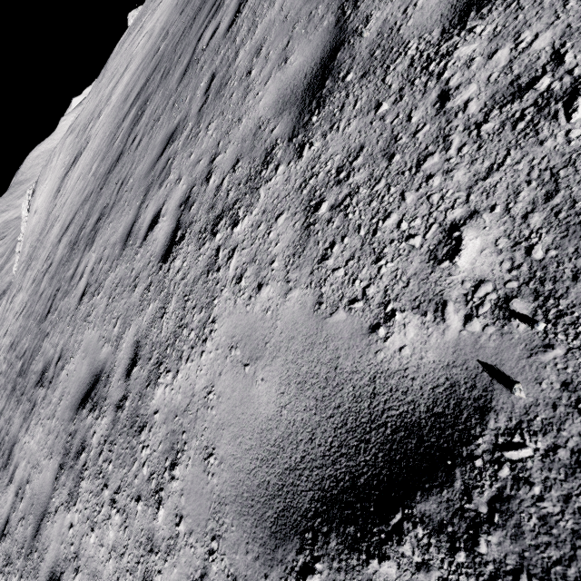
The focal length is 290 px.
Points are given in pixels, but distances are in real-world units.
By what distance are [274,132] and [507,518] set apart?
104 inches

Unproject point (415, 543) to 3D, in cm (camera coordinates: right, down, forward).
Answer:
(40, 82, 94)

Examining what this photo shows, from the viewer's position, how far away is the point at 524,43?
118cm

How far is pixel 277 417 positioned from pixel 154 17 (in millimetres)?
32080

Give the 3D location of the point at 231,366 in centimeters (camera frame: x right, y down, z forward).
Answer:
(-39, 49, 189)

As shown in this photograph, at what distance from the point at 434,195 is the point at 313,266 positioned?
68 centimetres

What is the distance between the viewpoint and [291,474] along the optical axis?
4.37 feet

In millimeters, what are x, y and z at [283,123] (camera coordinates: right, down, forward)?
(-55, -1352, 2357)

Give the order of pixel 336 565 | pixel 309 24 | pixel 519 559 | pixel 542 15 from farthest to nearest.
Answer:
pixel 309 24 > pixel 542 15 > pixel 336 565 > pixel 519 559

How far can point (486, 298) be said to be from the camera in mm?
1003

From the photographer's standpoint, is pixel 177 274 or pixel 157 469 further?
pixel 177 274

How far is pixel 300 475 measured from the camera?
130cm

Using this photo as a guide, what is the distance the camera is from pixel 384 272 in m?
1.31

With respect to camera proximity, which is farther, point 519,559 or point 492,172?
point 492,172

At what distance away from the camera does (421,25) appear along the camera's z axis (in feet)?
5.27

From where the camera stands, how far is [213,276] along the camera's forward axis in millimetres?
2412

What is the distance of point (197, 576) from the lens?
155cm

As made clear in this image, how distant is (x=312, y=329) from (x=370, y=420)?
51 centimetres

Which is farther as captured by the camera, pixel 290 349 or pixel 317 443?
pixel 290 349

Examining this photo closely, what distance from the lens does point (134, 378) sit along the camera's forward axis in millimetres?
2932

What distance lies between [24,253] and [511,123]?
121ft

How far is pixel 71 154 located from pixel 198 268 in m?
29.7

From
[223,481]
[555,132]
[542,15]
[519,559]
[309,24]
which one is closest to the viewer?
[519,559]
